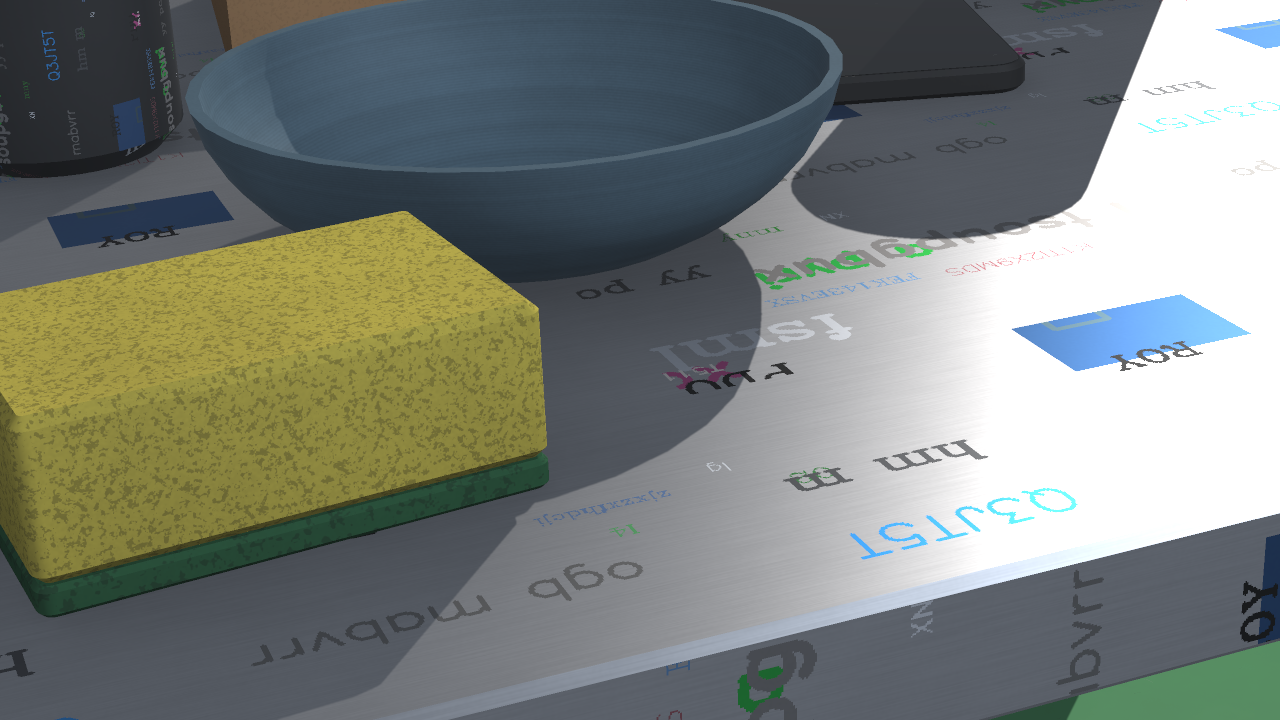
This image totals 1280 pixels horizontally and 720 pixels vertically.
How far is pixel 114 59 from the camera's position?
1.918 ft

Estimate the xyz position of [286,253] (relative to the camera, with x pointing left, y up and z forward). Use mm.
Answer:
(67, 20, 427)

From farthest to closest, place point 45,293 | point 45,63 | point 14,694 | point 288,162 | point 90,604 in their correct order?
point 45,63
point 288,162
point 45,293
point 90,604
point 14,694

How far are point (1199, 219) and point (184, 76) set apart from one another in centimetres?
31.3

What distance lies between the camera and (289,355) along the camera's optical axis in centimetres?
38.1

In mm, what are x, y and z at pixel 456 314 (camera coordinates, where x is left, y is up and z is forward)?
(32, 8, 395)

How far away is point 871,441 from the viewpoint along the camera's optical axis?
42.5 cm

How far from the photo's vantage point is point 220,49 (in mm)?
707

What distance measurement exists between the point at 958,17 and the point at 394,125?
191 millimetres

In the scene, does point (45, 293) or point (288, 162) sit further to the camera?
point (288, 162)

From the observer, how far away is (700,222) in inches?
19.12

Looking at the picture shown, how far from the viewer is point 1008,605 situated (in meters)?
0.380

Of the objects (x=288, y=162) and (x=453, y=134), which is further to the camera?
(x=453, y=134)

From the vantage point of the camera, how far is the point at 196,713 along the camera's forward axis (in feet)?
1.136

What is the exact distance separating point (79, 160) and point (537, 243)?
175mm

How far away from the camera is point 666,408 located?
0.443 m

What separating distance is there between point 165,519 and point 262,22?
298mm
